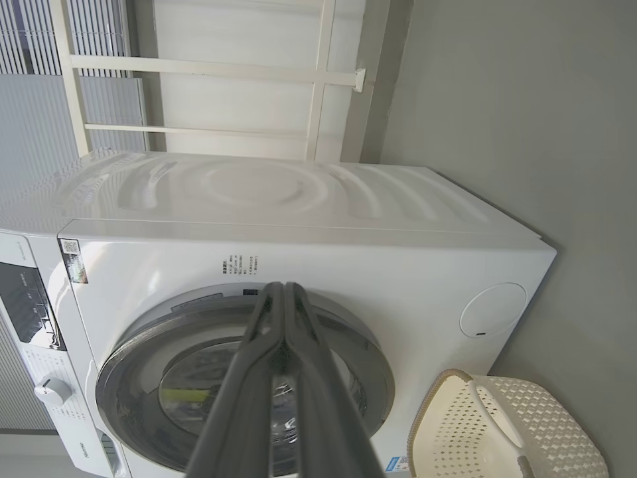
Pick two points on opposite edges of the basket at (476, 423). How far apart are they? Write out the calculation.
Physical size ≈ 24.6 cm
Edge pixels: (413, 423), (577, 423)
Size in the image = 577 − 413 = 164 px
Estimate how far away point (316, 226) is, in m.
0.438
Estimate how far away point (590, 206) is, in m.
0.408
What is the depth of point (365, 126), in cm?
101.8
